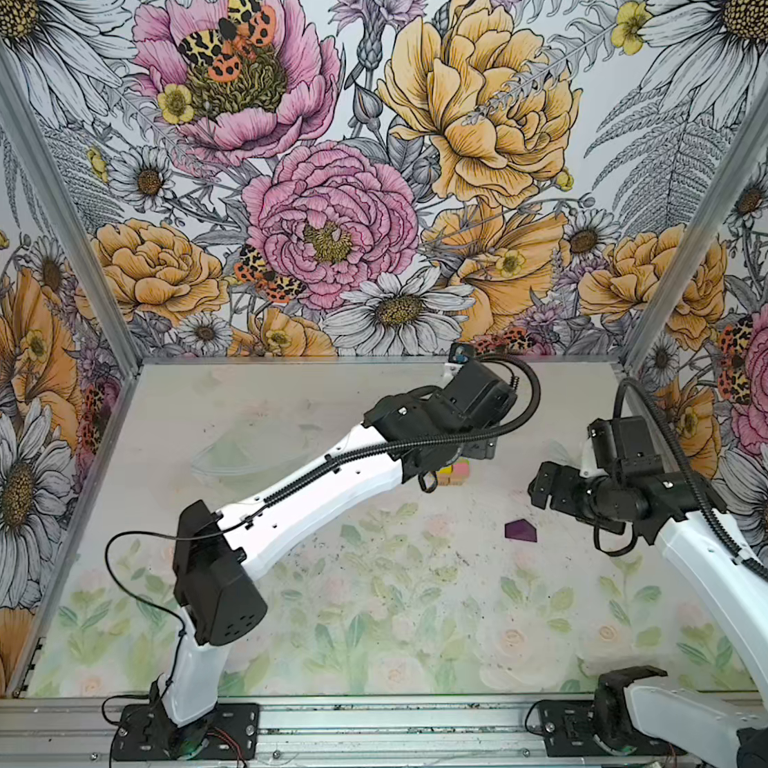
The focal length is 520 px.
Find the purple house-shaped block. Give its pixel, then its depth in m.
(517, 529), 0.962 m
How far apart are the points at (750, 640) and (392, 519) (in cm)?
59.6
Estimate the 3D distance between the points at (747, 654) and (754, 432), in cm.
58.3
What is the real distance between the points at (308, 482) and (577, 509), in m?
0.42
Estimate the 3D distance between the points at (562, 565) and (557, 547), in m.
0.03
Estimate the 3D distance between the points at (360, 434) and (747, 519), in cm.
79.0
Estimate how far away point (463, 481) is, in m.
1.02
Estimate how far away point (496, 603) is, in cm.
88.2
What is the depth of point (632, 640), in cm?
83.8
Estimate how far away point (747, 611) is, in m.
0.45
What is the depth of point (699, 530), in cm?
50.9
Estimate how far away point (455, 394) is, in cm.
57.6
